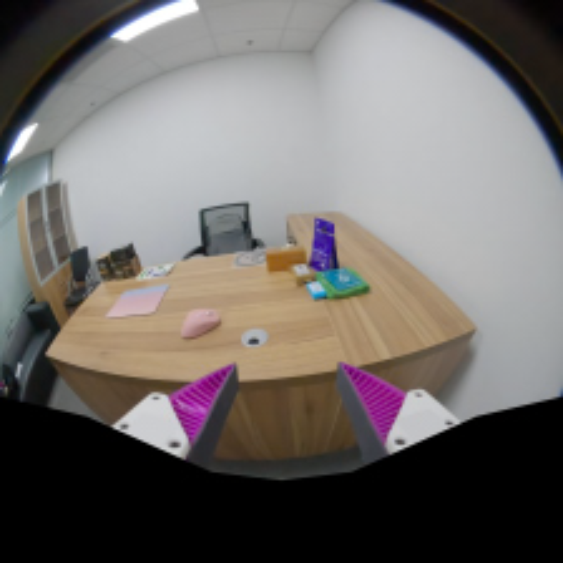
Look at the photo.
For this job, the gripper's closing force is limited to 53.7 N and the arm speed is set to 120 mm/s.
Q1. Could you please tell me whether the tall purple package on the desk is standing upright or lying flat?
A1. Standing upright

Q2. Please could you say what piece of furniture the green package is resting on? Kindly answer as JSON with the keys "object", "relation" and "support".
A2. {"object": "green package", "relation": "on", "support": "wooden desk"}

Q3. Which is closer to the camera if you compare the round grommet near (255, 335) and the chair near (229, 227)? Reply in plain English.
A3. Out of the round grommet near (255, 335) and the chair near (229, 227), closest to the camera is the round grommet.

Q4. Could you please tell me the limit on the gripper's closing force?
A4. 53.7 N

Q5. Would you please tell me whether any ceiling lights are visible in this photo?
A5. Yes, there are lit ceiling lights in view.

